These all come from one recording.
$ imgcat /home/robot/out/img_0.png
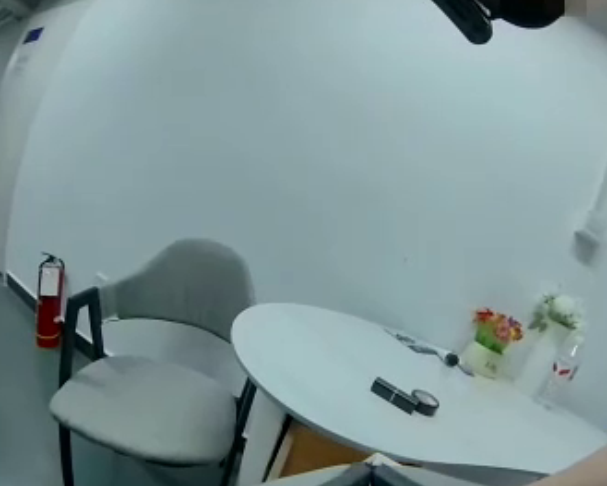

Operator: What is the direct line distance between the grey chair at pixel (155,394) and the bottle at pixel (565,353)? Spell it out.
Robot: forty-five inches
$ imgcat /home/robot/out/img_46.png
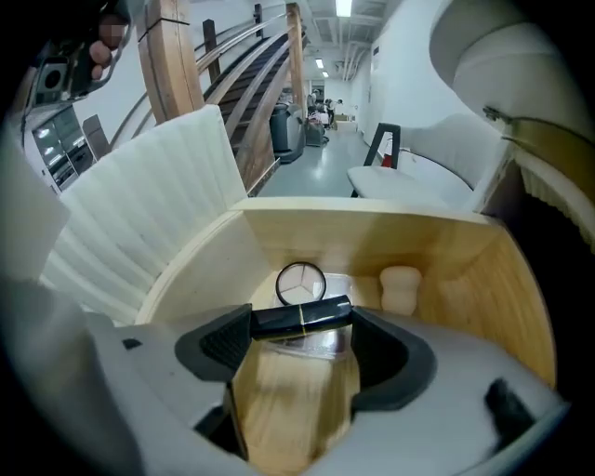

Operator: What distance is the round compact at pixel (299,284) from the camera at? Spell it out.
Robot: five inches
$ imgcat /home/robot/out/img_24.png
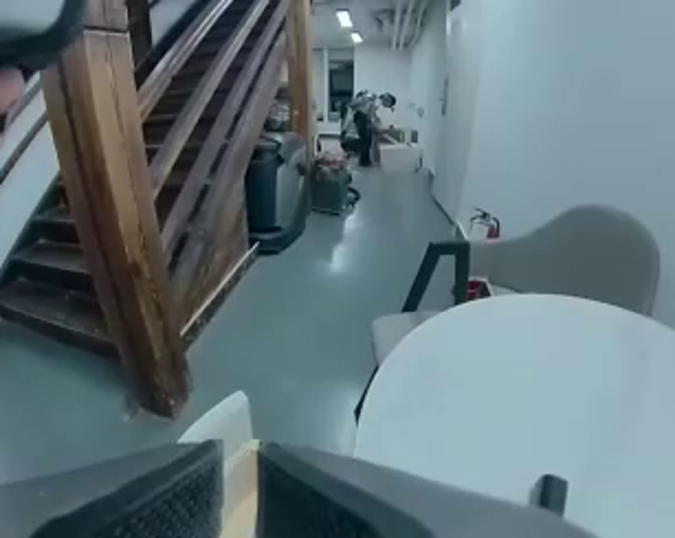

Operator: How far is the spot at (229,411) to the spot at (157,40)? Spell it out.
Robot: one hundred thirty-four inches
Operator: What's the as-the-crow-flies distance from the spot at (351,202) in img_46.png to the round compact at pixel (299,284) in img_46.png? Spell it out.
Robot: three inches
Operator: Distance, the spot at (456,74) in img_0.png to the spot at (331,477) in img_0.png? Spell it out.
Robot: forty-four inches
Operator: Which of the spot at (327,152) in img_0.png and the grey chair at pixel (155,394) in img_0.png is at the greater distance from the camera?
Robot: the spot at (327,152) in img_0.png
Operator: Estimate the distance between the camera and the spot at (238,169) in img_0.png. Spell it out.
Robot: forty inches
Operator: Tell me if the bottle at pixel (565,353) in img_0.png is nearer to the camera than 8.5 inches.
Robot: no
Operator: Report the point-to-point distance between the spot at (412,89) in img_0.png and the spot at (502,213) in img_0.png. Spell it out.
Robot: nineteen inches
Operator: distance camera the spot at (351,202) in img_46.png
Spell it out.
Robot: four inches
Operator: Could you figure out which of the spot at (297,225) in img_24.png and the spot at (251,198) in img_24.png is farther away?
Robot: the spot at (297,225) in img_24.png
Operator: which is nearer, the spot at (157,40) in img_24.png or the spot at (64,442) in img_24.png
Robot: the spot at (64,442) in img_24.png
